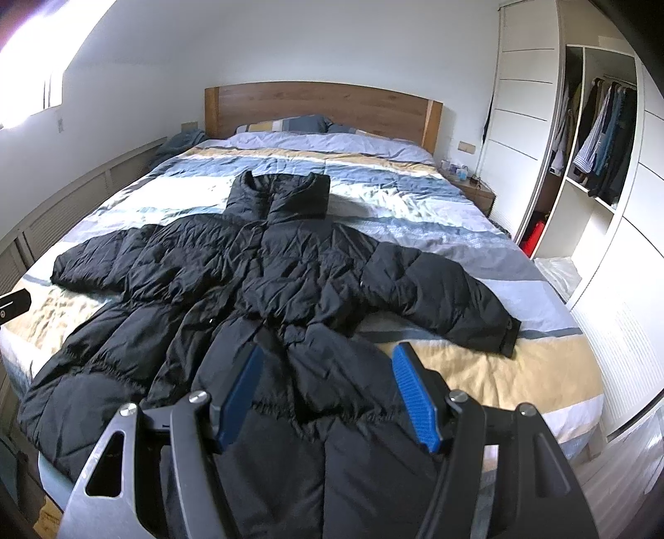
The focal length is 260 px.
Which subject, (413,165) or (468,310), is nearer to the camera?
(468,310)

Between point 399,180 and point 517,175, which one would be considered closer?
point 399,180

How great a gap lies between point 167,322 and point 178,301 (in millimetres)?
49

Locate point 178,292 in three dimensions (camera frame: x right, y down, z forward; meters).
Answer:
(-0.241, 0.020, 0.361)

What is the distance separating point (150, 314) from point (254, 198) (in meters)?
0.41

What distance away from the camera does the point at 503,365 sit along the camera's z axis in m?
0.37

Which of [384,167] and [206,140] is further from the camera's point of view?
[206,140]

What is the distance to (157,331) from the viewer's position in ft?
0.97

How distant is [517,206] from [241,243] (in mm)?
1776

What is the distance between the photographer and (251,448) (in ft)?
0.63

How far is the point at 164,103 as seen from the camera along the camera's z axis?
1.43 m

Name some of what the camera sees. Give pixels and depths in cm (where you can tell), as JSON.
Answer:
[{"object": "nightstand", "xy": [470, 189], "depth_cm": 162.0}, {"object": "open white wardrobe", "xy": [597, 125]}, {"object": "large black puffer coat", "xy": [269, 269], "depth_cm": 44.9}]

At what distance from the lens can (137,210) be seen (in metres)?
0.70

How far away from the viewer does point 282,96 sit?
1.51 metres

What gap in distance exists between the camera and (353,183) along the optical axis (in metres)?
1.00

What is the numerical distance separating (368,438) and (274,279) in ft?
0.94

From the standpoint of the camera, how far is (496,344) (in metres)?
0.38

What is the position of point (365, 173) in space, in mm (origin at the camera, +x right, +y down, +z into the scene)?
(180, -500, 1127)
